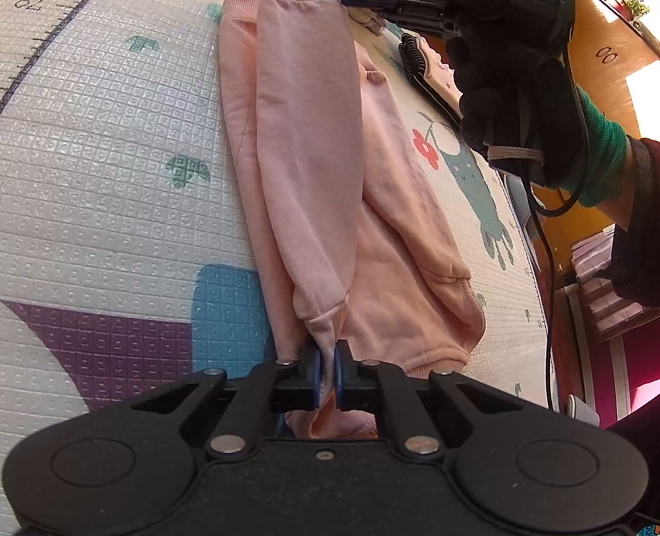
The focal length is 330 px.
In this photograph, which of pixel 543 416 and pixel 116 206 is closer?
pixel 543 416

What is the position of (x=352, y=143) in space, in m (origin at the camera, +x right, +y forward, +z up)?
(0.014, 0.196, 0.078)

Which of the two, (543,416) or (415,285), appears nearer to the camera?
(543,416)

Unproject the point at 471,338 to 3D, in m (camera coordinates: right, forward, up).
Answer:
(0.123, 0.263, -0.061)

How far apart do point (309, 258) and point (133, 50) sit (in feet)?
0.600

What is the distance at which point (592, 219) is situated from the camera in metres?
0.938

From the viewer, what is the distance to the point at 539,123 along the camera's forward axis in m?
0.171

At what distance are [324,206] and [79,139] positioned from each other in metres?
0.136

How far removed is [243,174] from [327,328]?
9.5 cm

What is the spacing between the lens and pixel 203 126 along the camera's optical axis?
0.172 metres

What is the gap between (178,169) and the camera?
15.3 cm

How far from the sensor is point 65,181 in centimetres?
10.9

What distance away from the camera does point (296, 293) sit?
147 millimetres

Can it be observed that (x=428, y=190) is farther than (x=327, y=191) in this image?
Yes

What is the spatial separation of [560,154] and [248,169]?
7.97 inches

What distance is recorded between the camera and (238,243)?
0.538 ft

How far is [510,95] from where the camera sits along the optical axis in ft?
0.569

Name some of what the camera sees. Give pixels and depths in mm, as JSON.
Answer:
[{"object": "pink sweater", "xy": [320, 173], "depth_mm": 178}]
